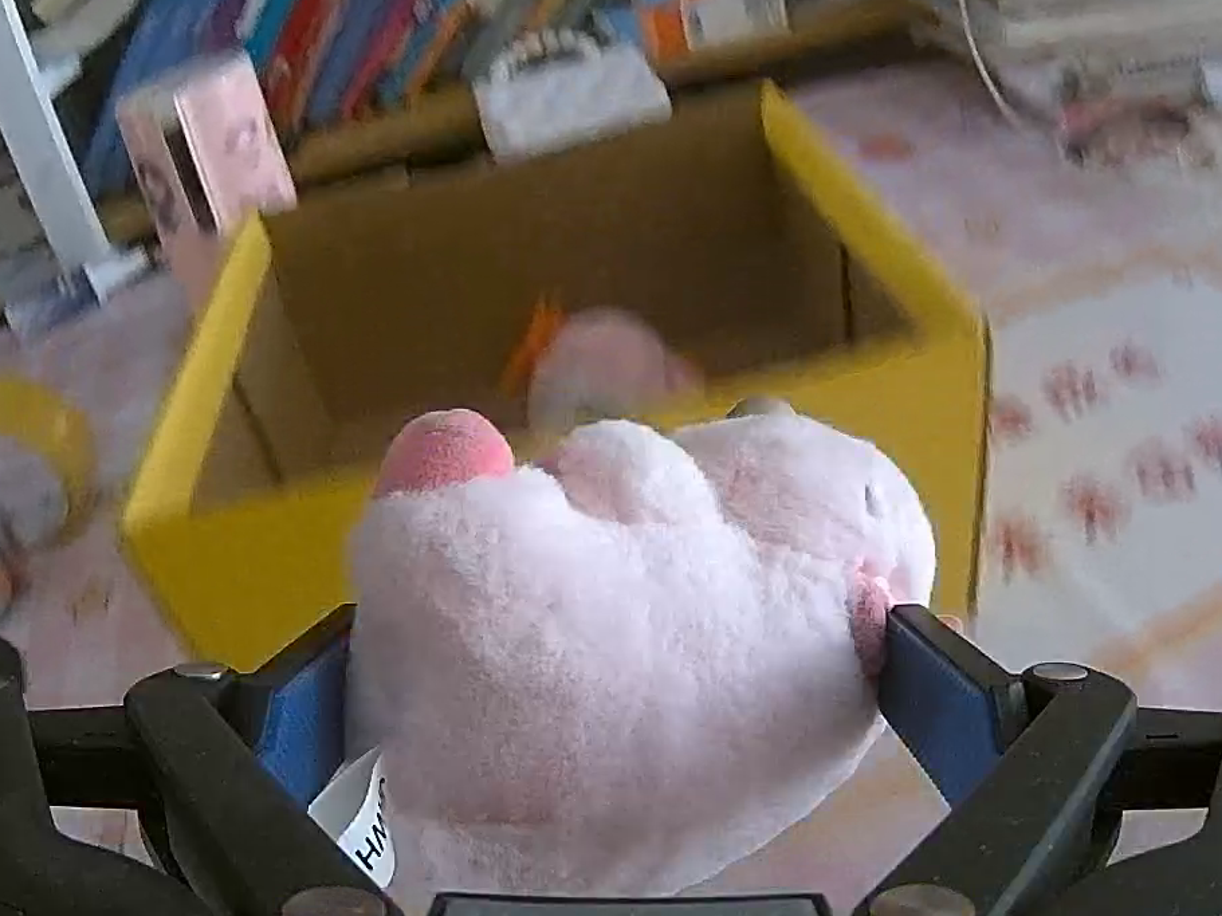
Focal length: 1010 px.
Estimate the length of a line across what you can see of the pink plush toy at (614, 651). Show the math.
Physical size ~ 6.4 cm
Opposite edges: (352, 651), (880, 651)
Apparent size = 880 - 352 = 528 px
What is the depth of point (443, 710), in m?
0.11
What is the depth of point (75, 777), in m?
0.08
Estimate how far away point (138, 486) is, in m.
0.26
